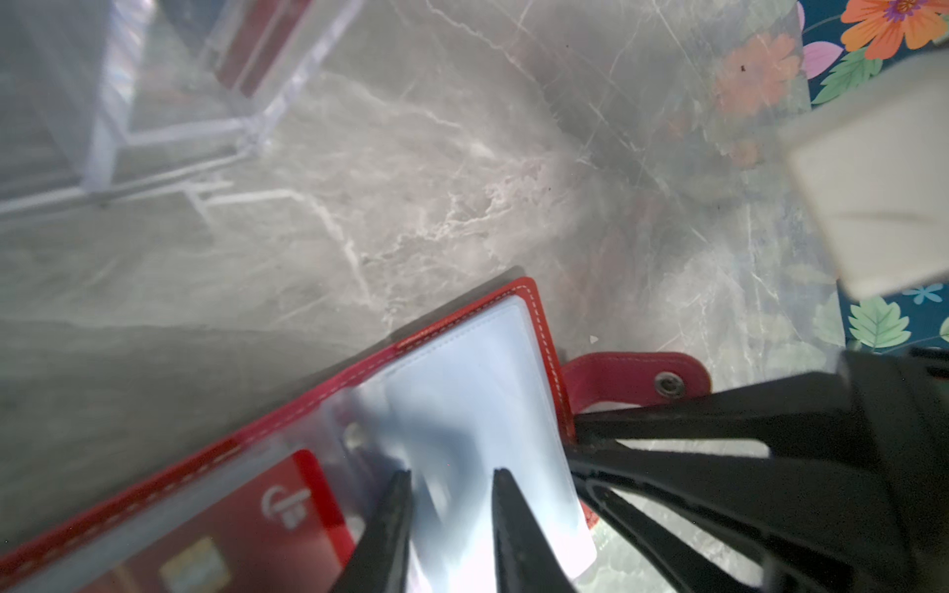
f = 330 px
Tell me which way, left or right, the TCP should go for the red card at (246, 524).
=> Going by the photo, left.
